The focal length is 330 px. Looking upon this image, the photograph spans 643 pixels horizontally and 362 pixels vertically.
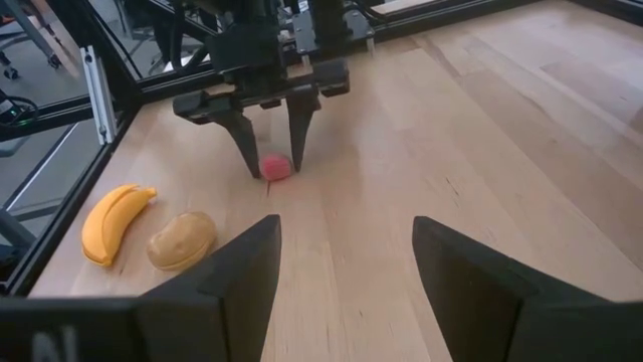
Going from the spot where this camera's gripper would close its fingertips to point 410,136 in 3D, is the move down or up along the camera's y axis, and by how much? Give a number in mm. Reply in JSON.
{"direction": "up", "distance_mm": 64}

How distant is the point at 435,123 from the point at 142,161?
0.368m

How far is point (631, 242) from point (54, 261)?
487 millimetres

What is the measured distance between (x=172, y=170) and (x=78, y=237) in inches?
4.64

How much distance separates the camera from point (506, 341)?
0.062 metres

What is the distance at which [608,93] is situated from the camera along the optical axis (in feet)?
1.064

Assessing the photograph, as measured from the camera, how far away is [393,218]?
10.67 inches

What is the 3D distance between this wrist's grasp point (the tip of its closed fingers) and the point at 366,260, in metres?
0.148

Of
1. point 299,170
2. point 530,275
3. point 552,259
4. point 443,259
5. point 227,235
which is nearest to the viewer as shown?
point 530,275

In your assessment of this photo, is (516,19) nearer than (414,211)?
No

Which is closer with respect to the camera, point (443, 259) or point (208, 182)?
point (443, 259)

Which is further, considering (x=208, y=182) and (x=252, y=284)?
(x=208, y=182)

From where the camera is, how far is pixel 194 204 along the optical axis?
0.339m

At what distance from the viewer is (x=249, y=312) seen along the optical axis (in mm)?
70

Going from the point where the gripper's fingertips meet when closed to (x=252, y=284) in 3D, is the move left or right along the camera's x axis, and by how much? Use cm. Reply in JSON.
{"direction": "left", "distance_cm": 2.5}

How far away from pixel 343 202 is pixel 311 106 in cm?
10.5

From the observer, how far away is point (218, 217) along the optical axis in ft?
1.041

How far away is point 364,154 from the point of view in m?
0.338

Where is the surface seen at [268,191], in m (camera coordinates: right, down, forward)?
(-0.052, 0.012, 0.329)

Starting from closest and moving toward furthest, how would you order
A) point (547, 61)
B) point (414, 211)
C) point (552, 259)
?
point (552, 259), point (414, 211), point (547, 61)

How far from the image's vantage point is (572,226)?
0.757 feet

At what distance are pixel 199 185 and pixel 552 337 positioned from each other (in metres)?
0.354

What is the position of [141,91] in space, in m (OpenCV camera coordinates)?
(-0.306, -0.151, 0.552)

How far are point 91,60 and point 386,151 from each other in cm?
48.0

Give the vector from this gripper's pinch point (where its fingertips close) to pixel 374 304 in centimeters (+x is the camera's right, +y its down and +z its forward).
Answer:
(2.7, 6.8, 11.6)

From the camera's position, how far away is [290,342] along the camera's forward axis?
221 millimetres

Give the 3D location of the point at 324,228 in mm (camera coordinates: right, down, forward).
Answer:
(3, 42, 279)
